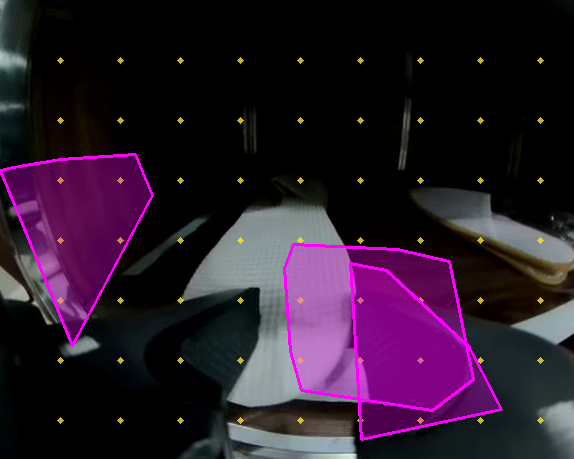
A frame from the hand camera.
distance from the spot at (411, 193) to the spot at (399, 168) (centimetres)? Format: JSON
{"answer_cm": 11.3}
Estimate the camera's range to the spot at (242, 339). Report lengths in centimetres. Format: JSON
{"answer_cm": 9.0}
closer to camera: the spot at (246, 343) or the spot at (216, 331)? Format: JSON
{"answer": "spot at (216, 331)"}
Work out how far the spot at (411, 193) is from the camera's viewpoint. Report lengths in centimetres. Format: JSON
{"answer_cm": 30.6}
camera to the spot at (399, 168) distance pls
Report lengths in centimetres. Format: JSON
{"answer_cm": 38.3}
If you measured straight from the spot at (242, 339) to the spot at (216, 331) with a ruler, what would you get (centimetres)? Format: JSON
{"answer_cm": 2.3}
